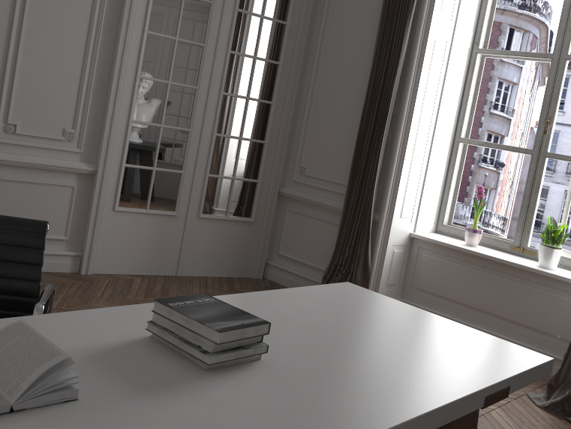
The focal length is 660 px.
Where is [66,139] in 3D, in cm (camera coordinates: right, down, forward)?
(-156, -54, 472)

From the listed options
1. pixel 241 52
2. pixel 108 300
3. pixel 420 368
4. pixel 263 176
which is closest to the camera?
pixel 420 368

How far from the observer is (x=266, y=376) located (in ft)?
5.57

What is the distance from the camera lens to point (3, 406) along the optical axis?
1.28 meters

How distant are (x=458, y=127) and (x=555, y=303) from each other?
1.62 meters

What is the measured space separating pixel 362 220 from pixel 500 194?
140 inches

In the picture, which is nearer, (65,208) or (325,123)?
(65,208)

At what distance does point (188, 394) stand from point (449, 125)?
4.27 m

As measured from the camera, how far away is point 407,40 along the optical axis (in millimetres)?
4811

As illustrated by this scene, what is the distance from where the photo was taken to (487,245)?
5.25 metres

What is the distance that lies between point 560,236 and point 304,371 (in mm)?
3432

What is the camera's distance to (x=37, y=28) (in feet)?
14.6

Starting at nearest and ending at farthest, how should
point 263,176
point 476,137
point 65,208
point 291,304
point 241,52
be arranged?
point 291,304 → point 65,208 → point 241,52 → point 263,176 → point 476,137

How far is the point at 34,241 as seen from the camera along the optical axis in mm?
2139

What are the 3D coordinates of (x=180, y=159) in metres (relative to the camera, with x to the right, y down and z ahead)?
(-0.82, -0.43, 5.18)

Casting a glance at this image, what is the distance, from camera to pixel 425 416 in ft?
5.42

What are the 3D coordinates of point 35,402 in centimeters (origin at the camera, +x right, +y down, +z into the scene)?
(-49, 36, 132)

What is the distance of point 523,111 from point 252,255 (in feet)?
13.3

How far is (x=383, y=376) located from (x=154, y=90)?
3.61 meters

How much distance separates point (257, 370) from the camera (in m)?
1.73

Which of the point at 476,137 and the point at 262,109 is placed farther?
the point at 476,137

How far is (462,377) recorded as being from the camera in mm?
1954
